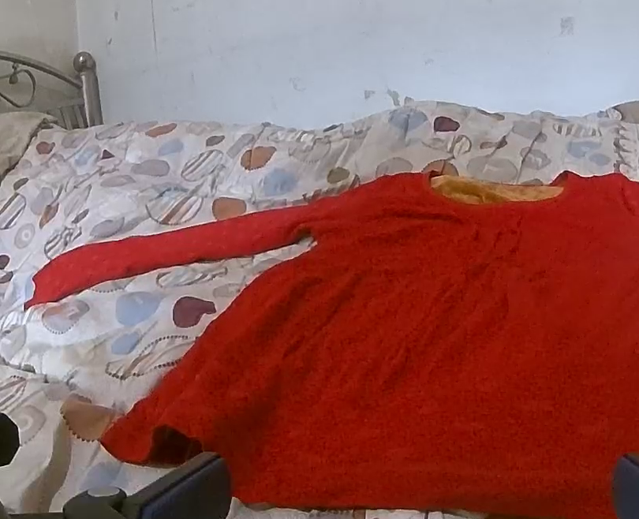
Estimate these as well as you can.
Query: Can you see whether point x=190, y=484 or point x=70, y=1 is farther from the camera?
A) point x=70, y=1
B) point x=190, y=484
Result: A) point x=70, y=1
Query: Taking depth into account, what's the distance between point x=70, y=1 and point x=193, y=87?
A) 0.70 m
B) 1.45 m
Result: A) 0.70 m
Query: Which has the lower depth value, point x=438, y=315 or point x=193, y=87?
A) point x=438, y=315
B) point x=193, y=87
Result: A) point x=438, y=315
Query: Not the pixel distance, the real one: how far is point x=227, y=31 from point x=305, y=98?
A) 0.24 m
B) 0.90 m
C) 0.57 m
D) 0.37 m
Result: D) 0.37 m
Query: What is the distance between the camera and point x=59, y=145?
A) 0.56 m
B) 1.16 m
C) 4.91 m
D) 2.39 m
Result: B) 1.16 m
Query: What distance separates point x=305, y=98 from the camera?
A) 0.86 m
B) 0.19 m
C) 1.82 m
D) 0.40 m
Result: C) 1.82 m
